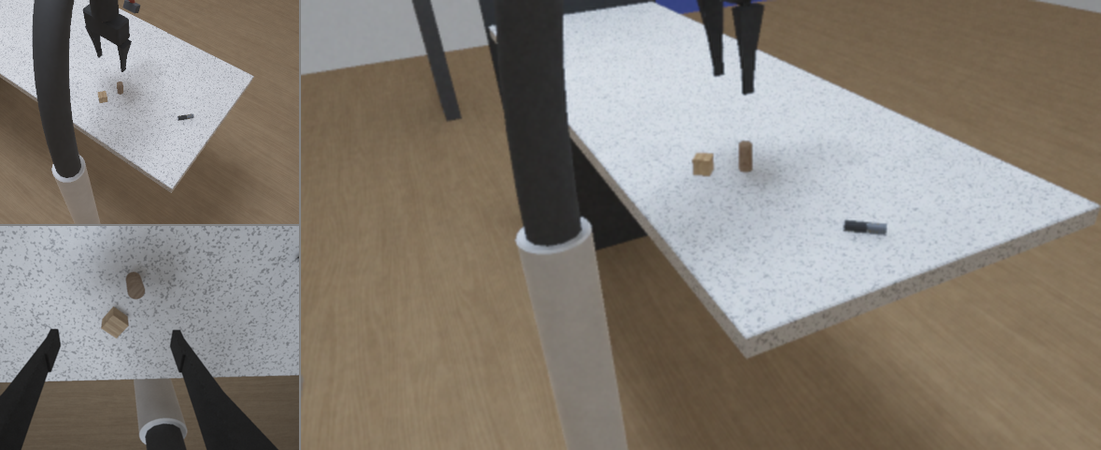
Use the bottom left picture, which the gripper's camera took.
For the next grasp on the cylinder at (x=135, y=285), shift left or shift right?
Confirmed: right.
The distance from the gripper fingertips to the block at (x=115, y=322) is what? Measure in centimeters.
Distance is 10.7 cm.
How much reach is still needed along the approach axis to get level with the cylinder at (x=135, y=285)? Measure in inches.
About 3.2 in, forward only.
